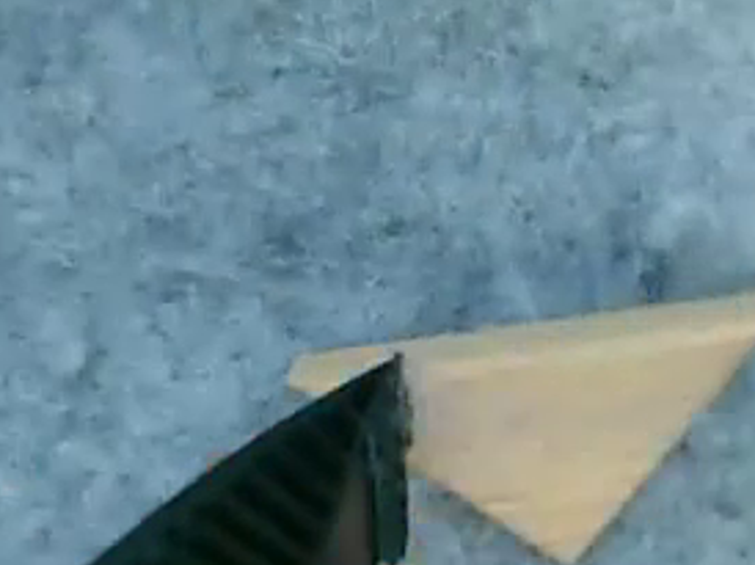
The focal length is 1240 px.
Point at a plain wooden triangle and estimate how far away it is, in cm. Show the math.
Location: (546, 417)
Edges: (531, 324), (565, 564)
Size in pixels = √((565 - 531)² + (564 - 324)²) = 242 px
Real size ≈ 2.5 cm
Depth = focal length · real size / size in pixels = 1240 · 2.5 / 242 = 12.8 cm
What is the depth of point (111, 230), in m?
0.128
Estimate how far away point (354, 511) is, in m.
0.111
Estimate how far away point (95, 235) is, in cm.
12.8
